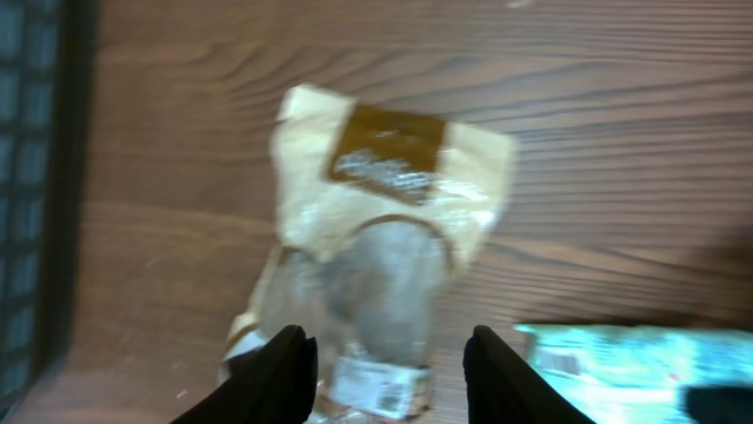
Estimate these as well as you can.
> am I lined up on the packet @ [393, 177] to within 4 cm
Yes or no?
yes
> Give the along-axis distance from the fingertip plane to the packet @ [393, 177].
About 6.1 in, forward only.
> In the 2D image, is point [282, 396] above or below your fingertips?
Point [282, 396] appears below the fingertips in the 2D image.
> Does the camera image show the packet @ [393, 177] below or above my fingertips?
In the camera image, the packet @ [393, 177] is above the fingertips.
